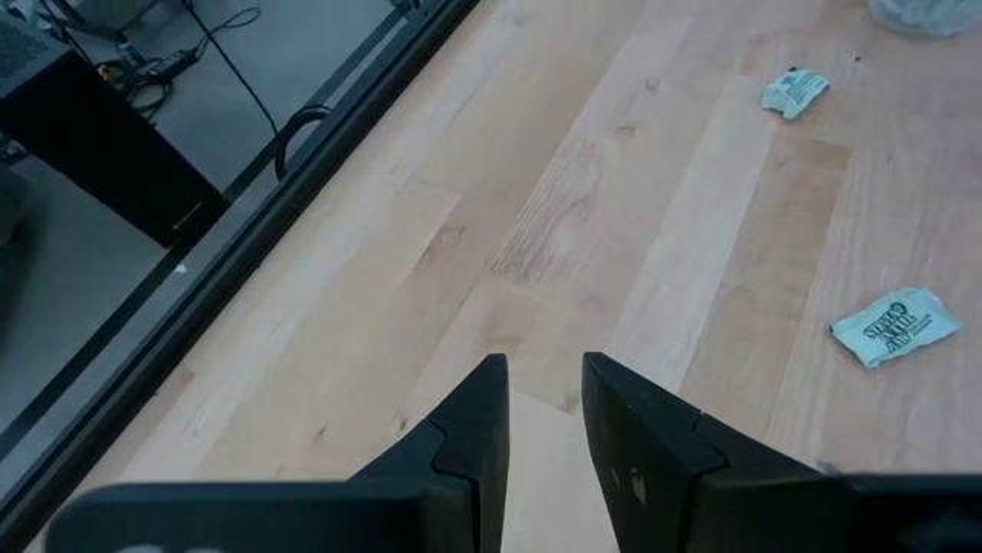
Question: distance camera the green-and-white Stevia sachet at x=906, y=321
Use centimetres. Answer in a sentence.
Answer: Seen from the camera, the green-and-white Stevia sachet at x=906, y=321 lies at a depth of 27.3 centimetres.

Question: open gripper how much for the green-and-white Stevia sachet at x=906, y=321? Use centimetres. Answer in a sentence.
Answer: The green-and-white Stevia sachet at x=906, y=321 measures 3.1 centimetres across.

